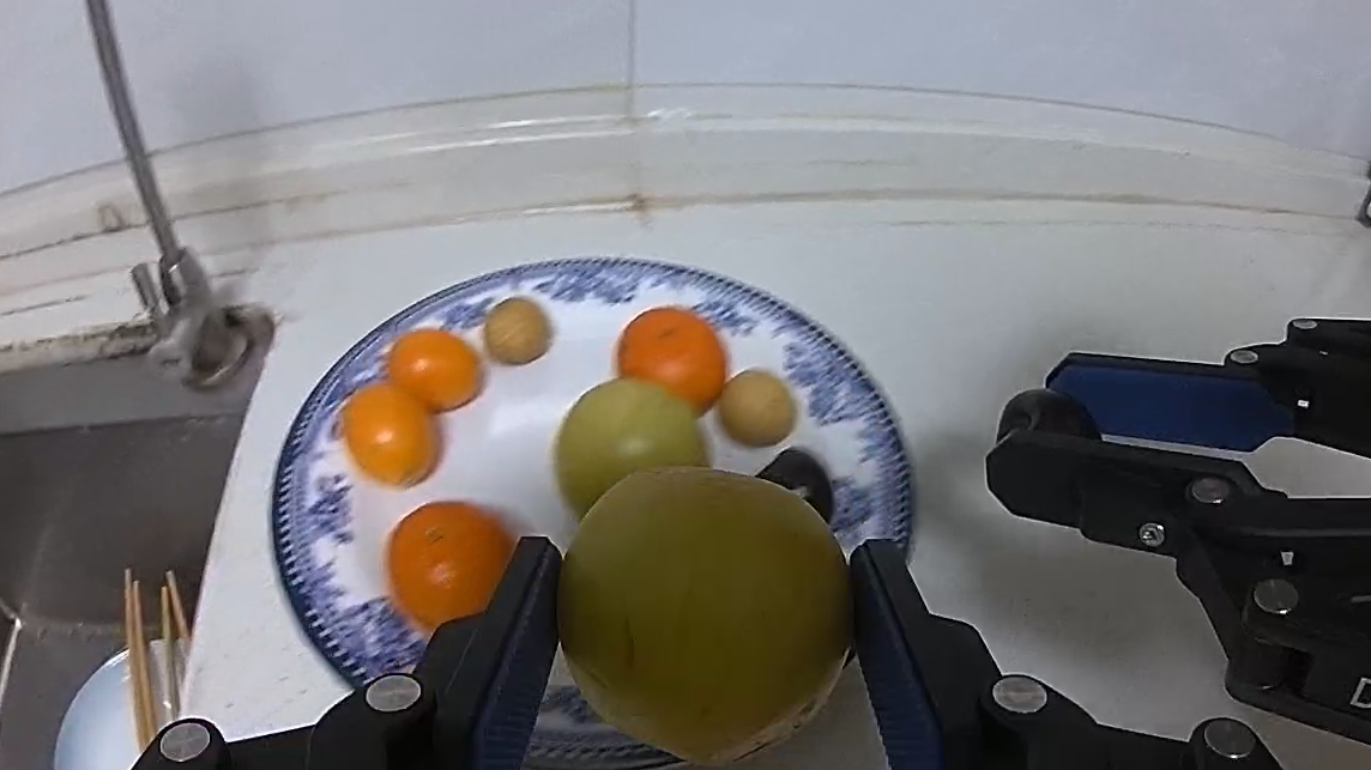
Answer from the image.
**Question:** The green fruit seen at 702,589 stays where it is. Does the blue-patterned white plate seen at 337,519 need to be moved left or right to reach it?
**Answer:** Right.

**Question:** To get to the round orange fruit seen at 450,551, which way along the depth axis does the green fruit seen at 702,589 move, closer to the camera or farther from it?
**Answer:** Farther.

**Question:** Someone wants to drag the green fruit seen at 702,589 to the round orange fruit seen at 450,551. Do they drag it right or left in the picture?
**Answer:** Left.

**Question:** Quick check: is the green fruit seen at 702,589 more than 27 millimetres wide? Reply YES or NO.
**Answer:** YES.

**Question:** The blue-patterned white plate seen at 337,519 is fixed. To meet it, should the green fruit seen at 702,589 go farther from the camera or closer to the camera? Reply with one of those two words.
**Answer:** Farther.

